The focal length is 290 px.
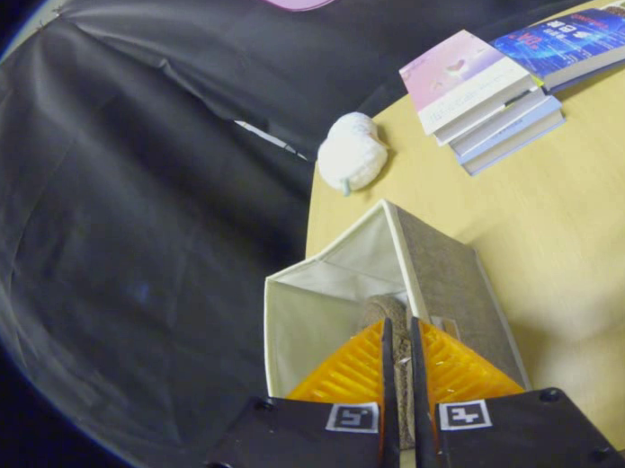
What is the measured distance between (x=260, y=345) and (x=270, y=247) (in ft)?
0.91

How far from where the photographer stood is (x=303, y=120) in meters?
0.82

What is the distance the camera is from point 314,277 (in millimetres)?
332

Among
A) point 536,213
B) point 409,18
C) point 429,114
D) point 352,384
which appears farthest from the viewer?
point 409,18

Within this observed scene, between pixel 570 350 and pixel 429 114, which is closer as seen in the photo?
pixel 570 350

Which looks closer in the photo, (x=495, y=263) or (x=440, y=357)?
(x=440, y=357)

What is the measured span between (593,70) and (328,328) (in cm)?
53.7

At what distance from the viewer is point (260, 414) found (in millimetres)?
75

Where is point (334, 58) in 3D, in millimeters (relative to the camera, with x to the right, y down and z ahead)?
(20, -518, 645)

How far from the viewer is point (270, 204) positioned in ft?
2.60

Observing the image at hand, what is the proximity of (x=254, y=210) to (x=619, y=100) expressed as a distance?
2.617 ft

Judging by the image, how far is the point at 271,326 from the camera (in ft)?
1.03

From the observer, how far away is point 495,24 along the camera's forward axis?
45.1 centimetres

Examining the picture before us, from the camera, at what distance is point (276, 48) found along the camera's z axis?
63.1cm

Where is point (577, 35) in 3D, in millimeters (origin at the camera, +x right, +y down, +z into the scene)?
(367, -355, 202)

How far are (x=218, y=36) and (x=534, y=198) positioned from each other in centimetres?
84.2

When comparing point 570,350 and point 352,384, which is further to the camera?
point 570,350

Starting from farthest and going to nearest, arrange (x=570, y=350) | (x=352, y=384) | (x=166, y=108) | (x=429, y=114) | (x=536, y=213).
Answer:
(x=166, y=108), (x=429, y=114), (x=536, y=213), (x=570, y=350), (x=352, y=384)

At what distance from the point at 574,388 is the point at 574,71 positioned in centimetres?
45.5

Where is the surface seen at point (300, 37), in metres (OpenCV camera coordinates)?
(-0.076, -0.560, 0.596)

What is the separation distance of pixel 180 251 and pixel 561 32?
859mm

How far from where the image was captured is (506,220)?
0.30 m

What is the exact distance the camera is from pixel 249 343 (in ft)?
2.03
